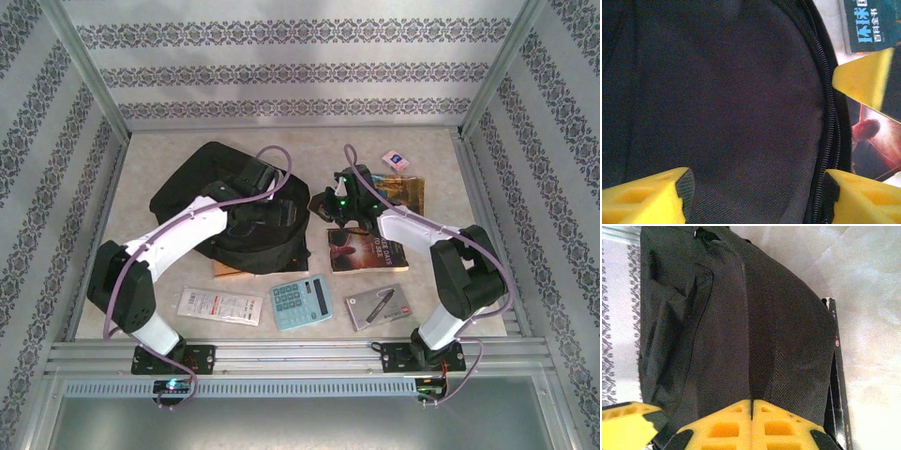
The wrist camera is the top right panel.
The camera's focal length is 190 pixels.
[request] In which direction and by how much should the end effector translate sideways to align with the zipper near [829, 136]? (Unit: mm)
[reply] right by 57 millimetres
[request] How much approach distance remains between the fingertips and the zipper near [829, 136]? (Unit: mm)
[reply] 60 millimetres
